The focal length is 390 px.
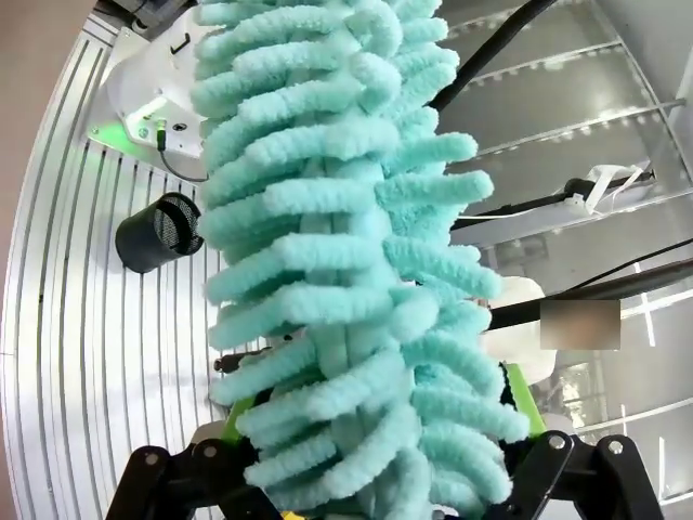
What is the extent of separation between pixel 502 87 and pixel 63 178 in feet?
8.518

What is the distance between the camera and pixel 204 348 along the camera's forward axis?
18.54 inches

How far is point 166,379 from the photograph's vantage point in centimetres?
41.0

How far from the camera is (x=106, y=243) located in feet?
1.227

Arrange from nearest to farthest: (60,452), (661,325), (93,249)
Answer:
(60,452), (93,249), (661,325)

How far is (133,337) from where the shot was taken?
15.23 inches

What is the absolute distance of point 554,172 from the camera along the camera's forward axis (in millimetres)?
2112

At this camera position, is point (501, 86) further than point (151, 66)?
Yes

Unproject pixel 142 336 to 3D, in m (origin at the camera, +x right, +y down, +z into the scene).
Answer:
(-0.241, 0.064, 0.397)

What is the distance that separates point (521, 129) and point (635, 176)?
156.2 cm

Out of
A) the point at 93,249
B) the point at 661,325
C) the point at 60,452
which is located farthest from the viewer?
the point at 661,325

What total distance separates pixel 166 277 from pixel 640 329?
2.357m

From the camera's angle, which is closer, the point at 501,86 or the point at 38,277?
the point at 38,277

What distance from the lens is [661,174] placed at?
5.894ft

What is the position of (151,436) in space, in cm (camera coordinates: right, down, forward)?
(-22.4, 17.1, 36.7)

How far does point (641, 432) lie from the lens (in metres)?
1.770

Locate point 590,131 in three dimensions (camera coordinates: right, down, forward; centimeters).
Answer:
(148.1, -93.3, 202.2)

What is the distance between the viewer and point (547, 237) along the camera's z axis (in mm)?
2089

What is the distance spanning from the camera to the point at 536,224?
2050 mm

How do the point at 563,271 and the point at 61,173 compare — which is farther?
the point at 563,271

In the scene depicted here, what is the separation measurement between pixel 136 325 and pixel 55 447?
0.170 meters

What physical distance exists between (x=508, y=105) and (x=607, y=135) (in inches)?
26.86

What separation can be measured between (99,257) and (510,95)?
256.5 centimetres
